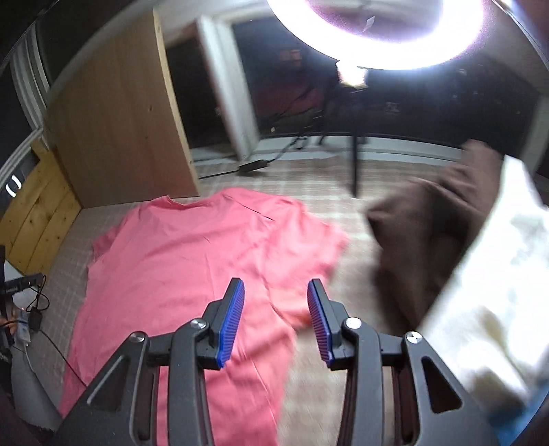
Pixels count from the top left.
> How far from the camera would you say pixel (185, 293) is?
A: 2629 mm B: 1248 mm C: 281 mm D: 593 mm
C: 281 mm
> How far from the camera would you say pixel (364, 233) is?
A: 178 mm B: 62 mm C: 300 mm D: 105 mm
C: 300 mm
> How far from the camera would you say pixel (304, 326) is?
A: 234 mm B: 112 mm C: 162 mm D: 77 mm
A: 234 mm
